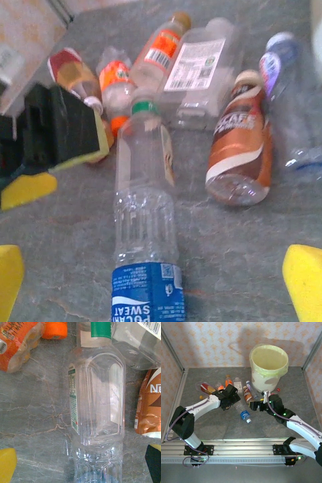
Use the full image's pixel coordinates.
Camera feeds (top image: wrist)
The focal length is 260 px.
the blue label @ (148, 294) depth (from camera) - 20.4 cm
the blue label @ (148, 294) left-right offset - left: 0.3 cm
